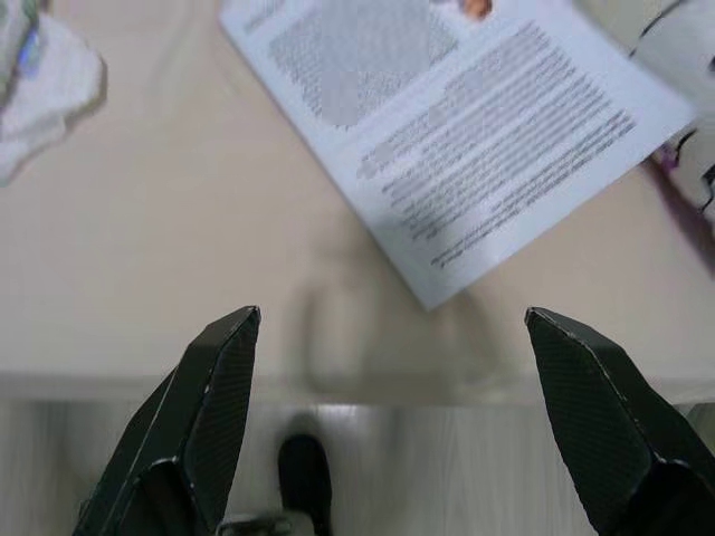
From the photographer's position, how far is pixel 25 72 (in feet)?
0.83

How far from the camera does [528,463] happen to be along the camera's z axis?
2.221 ft

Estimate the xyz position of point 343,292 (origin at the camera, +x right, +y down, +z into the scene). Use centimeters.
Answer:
(-0.7, 1.6, 23.0)

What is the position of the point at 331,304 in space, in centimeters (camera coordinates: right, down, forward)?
(-1.4, 2.2, 23.0)

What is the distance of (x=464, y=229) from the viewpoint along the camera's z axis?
0.734 feet

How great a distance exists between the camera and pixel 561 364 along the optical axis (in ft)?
0.31

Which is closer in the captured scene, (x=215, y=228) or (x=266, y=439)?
(x=215, y=228)

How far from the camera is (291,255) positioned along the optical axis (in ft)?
0.77

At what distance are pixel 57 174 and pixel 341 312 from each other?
0.17 metres

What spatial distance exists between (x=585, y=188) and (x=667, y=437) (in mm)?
177

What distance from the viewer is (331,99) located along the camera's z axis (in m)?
0.24

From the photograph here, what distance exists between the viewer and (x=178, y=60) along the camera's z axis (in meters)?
0.26

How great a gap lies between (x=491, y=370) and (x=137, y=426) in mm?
187

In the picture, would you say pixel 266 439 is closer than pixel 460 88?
No

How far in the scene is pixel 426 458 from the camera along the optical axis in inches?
26.48

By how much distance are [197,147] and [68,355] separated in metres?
0.13

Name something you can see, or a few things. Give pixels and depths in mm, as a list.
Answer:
- leaflet (458, 134): 228 mm
